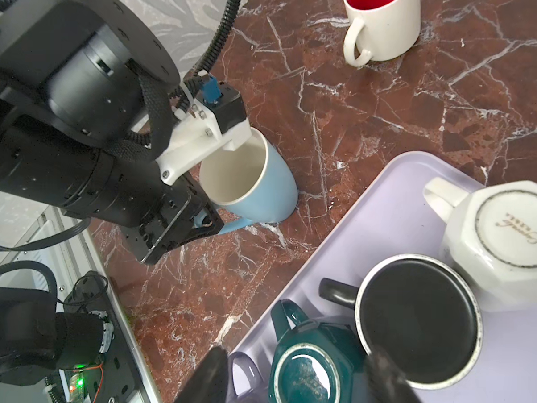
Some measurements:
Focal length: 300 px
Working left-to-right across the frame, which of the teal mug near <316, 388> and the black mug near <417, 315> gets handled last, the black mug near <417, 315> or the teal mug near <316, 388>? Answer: The black mug
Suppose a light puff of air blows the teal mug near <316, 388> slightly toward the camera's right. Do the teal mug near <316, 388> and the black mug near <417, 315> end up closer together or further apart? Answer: Closer together
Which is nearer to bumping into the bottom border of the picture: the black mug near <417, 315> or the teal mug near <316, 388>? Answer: The teal mug
